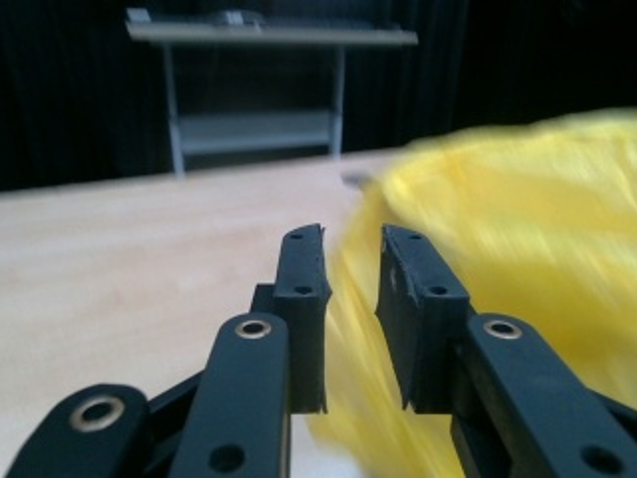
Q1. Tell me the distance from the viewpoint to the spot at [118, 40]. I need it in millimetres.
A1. 1704

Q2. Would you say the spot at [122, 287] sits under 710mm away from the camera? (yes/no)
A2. Yes

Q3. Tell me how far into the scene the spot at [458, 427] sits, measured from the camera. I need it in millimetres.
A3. 72

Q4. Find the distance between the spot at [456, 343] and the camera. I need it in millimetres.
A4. 76

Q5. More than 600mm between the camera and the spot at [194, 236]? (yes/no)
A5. No

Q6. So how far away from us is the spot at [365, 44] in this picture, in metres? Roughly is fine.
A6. 1.61

